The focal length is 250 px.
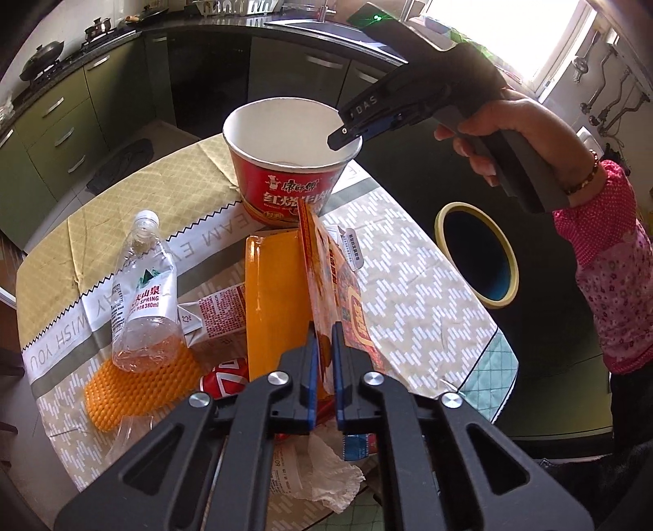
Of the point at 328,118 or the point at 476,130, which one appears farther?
the point at 328,118

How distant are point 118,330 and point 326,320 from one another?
0.18 m

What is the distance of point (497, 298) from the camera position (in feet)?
1.34

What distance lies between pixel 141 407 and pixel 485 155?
350mm

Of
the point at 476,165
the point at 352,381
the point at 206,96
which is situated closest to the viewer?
the point at 352,381

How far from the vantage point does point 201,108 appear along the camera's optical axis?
39.18 inches

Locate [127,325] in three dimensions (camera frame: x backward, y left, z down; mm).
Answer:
(-146, 151, 43)

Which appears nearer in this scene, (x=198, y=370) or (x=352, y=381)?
(x=352, y=381)

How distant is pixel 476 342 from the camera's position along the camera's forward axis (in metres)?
0.27

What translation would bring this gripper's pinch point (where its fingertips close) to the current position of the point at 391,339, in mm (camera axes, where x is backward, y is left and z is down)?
(-120, -71, 40)

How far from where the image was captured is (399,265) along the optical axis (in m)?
0.30

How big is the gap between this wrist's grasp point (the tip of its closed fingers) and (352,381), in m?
0.05

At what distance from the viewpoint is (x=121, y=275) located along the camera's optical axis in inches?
7.19

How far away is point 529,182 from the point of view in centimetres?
13.6

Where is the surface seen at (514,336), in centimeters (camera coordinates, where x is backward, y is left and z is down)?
(-105.3, -104.9, 37.3)

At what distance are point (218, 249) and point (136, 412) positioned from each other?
18.6 cm

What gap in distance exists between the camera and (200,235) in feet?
0.83

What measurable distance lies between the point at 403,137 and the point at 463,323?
65.9cm

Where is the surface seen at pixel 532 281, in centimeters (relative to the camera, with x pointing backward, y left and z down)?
(-80.7, -90.1, 5.4)

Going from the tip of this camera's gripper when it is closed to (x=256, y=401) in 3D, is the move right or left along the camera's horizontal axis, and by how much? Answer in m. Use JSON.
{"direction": "left", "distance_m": 0.019}

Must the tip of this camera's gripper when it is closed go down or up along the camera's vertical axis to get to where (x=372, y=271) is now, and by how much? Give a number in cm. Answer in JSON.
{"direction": "up", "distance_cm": 3.1}

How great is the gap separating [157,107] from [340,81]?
4.316 feet

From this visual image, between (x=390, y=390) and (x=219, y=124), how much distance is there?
1.35 m

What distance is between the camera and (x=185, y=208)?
264 millimetres

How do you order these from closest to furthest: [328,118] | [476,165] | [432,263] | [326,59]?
[476,165], [328,118], [432,263], [326,59]

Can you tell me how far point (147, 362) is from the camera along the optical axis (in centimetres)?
15.7

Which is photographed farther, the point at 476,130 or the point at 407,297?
the point at 407,297
